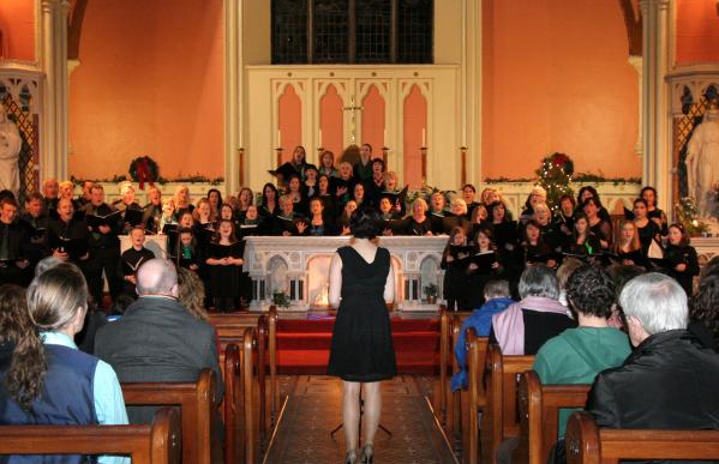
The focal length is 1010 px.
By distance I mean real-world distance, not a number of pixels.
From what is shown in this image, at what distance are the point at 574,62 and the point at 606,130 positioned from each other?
1247mm

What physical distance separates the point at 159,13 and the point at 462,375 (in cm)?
1238

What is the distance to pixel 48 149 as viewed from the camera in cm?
1332

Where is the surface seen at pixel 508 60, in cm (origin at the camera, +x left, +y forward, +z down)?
(-249, 1695, -287)

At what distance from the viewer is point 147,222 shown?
11767 millimetres

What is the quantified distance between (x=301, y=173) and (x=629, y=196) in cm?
515

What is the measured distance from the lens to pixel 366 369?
19.7 feet

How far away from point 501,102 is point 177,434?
14230mm

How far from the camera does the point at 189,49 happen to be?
55.4 feet

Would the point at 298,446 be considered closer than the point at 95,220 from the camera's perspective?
Yes

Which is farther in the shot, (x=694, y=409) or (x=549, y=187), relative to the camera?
(x=549, y=187)

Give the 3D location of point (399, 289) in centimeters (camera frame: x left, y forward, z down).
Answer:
(-46, 1172, 67)

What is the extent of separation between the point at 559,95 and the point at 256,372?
11.4 m

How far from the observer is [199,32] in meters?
16.9

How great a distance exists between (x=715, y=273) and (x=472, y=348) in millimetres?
1598

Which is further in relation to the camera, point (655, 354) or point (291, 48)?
point (291, 48)

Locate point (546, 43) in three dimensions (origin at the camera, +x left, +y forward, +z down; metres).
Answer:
(-3.12, 16.91, -3.14)

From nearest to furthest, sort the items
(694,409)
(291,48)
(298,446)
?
(694,409), (298,446), (291,48)

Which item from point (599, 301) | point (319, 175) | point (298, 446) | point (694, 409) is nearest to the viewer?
point (694, 409)

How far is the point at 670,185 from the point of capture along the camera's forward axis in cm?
1330

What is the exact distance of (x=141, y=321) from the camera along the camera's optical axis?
426 cm

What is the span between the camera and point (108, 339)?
4.25 meters

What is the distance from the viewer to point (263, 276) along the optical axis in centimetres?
1149
